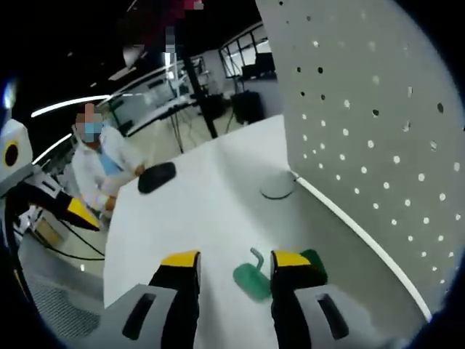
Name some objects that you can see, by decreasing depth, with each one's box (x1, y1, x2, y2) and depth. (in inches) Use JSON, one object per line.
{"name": "round grey disc", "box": [260, 171, 296, 199], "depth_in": 8.6}
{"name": "green plastic object", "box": [233, 248, 271, 301], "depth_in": 5.0}
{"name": "green plastic object", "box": [300, 249, 328, 284], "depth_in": 4.8}

